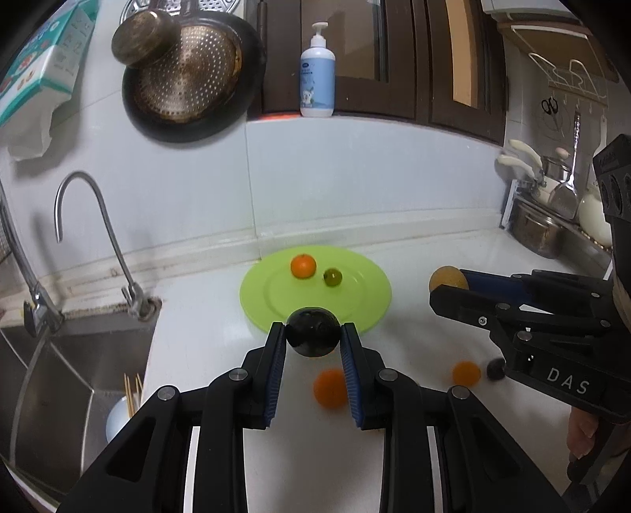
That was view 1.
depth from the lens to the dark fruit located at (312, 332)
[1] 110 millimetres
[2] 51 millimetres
1
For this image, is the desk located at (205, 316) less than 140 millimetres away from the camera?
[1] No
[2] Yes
1
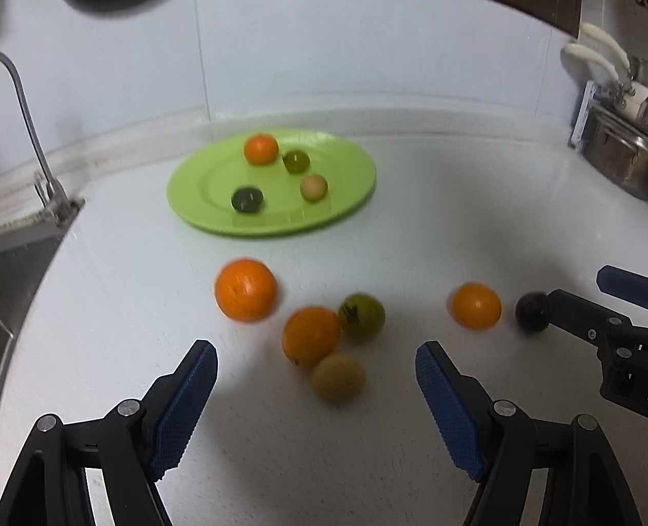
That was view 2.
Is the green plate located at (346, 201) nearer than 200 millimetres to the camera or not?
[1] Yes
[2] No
2
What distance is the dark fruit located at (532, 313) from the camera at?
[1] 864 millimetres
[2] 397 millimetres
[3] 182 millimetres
3
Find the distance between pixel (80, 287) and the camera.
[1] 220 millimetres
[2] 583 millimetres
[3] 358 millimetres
1
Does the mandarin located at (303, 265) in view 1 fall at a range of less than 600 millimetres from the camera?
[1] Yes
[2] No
1
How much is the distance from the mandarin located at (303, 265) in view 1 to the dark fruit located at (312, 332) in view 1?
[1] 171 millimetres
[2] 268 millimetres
2
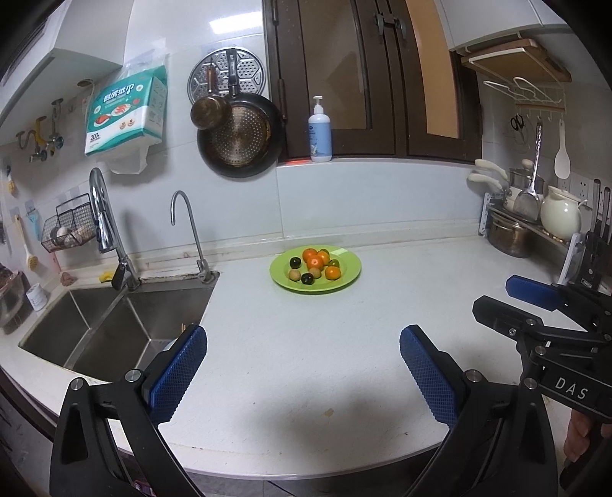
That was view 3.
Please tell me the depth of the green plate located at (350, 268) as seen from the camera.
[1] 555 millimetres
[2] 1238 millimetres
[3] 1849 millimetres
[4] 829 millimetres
1
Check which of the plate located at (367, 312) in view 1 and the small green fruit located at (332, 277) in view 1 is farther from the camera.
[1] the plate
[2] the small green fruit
2
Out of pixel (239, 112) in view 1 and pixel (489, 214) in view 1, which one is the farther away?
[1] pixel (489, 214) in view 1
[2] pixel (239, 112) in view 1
1
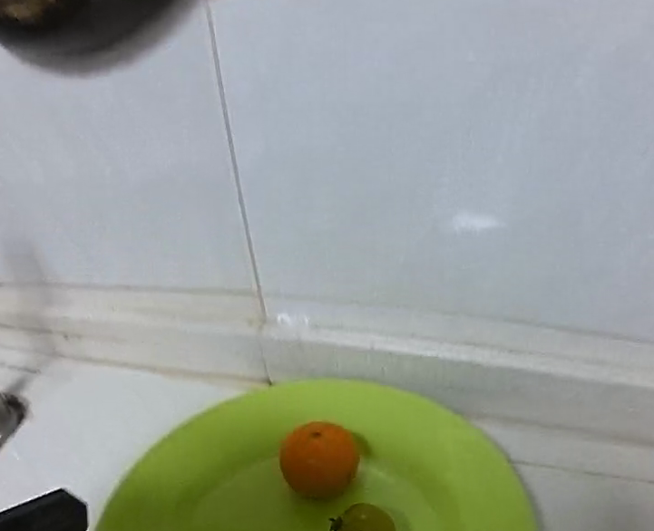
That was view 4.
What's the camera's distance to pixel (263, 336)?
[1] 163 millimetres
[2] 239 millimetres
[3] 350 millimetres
3
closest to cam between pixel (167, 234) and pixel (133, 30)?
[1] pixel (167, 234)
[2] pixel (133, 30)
2
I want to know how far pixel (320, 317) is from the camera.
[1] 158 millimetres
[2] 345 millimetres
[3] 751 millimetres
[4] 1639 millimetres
2
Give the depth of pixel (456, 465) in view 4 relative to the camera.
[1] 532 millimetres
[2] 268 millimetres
2
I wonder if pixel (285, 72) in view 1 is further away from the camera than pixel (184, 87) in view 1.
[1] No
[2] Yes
2
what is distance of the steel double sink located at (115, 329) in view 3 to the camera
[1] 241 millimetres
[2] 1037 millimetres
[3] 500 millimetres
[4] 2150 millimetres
3
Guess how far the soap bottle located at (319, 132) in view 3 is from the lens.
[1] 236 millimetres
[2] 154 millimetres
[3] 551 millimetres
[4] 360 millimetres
3
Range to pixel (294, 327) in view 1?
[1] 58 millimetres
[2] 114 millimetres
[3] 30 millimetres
2
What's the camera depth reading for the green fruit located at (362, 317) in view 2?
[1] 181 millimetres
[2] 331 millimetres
1
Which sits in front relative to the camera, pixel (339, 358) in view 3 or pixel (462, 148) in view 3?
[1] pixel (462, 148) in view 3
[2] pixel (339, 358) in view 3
2
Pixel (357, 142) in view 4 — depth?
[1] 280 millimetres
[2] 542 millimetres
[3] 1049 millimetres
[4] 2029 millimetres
1
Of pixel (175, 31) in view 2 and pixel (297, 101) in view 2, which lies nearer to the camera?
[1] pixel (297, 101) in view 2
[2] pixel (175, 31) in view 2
2
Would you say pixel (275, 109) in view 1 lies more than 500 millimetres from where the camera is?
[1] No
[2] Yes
1
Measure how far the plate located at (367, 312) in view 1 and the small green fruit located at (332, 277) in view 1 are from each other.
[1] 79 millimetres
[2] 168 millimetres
1
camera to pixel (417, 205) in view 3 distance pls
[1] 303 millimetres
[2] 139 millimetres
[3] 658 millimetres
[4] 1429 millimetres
3
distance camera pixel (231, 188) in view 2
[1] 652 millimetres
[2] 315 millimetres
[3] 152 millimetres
2
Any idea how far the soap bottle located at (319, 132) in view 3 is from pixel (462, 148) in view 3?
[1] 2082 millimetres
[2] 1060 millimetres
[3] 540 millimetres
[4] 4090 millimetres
3
